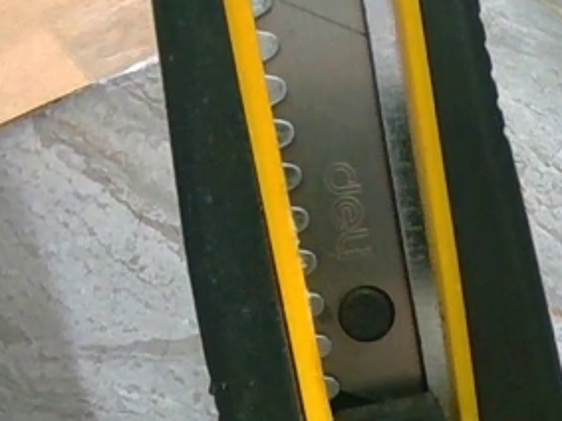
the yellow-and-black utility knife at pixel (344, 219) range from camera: 82 millimeters
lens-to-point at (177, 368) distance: 229 millimeters
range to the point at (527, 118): 232 millimeters
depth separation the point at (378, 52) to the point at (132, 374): 149 millimeters
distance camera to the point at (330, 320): 83 millimeters
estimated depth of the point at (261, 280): 72 millimeters
